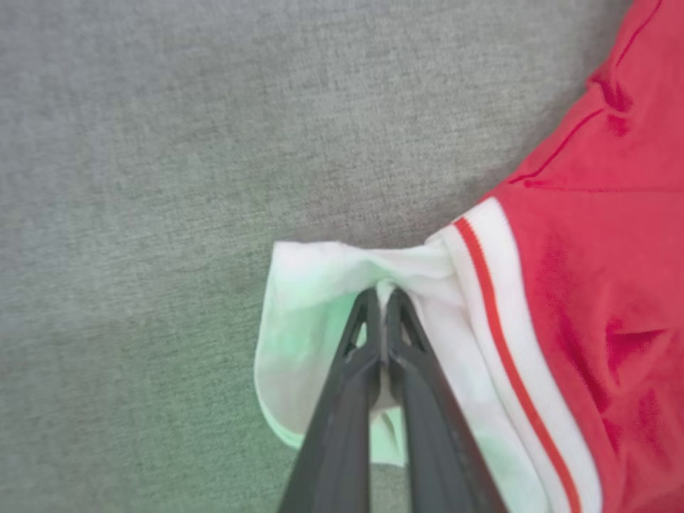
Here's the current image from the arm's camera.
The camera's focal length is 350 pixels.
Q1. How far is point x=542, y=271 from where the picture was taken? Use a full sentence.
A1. From the viewpoint of this photo, point x=542, y=271 is 3.8 inches away.

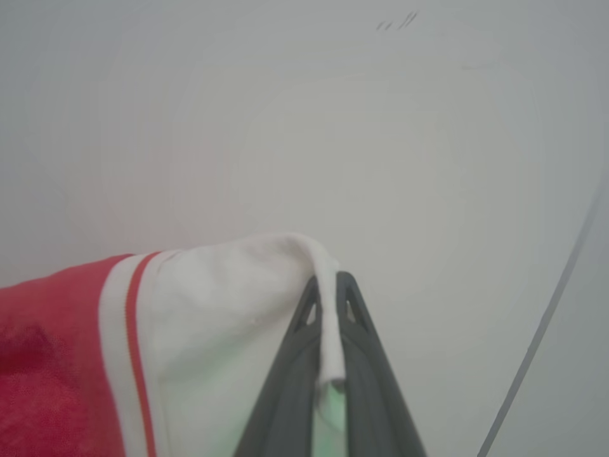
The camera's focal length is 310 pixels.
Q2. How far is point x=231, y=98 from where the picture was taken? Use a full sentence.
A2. From the viewpoint of this photo, point x=231, y=98 is 8.9 inches away.

